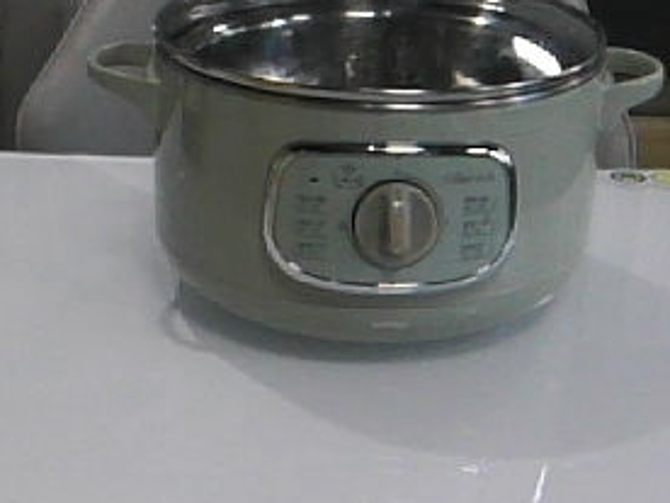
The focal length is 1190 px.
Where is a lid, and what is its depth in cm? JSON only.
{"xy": [392, 37], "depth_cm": 61.4}
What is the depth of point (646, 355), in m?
0.638
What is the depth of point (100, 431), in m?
0.559
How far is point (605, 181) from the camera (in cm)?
85.5
